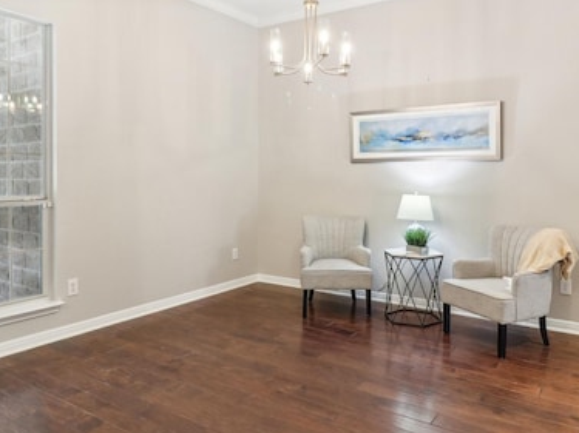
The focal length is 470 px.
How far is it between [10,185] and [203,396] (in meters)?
2.09

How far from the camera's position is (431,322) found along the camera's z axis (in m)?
4.01

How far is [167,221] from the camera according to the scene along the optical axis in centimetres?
447

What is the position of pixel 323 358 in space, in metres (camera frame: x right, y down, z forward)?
(0.24, 0.97, 3.31)

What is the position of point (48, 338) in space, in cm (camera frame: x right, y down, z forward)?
(-179, 90, 365)

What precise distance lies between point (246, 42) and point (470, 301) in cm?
363

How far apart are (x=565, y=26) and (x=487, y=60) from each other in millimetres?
625

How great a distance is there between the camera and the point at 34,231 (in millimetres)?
3616

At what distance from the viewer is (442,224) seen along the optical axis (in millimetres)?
4202

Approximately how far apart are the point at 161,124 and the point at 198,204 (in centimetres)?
90

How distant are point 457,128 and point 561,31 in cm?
109

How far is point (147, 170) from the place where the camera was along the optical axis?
425 centimetres

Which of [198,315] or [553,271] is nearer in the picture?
[553,271]

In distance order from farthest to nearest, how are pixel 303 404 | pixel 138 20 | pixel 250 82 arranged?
pixel 250 82, pixel 138 20, pixel 303 404

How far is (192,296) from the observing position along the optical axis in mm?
4757

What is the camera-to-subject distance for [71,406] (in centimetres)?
270

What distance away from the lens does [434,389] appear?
9.22ft

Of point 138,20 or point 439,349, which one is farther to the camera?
point 138,20

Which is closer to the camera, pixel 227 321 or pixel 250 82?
pixel 227 321

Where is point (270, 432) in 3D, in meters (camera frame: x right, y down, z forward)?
(-0.09, 1.06, 2.40)

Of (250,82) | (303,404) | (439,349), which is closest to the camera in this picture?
(303,404)

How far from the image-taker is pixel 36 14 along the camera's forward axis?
337 cm

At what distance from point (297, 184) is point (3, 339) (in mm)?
2972
